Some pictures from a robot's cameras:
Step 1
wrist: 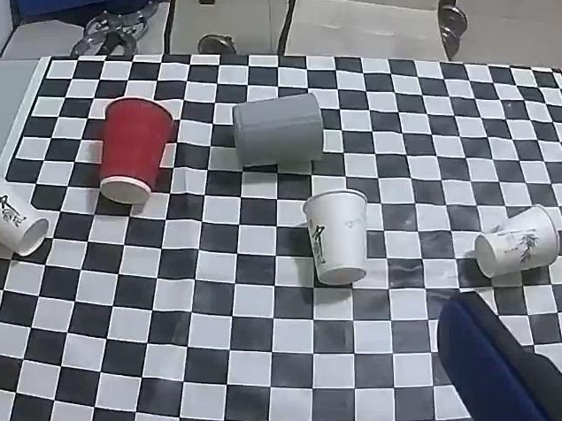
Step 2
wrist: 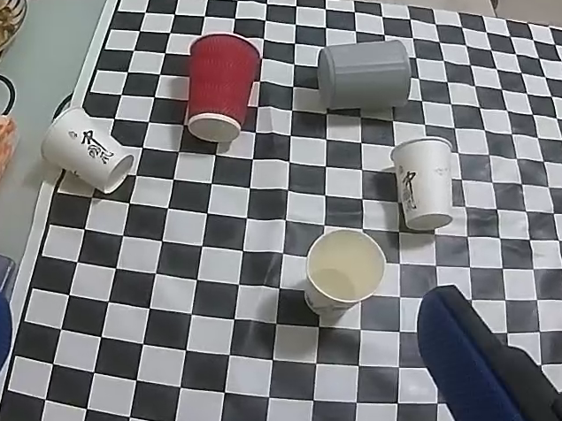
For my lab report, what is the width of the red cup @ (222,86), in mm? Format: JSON {"result_mm": 80}
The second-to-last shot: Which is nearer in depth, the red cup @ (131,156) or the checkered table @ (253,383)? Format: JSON {"result": "checkered table"}
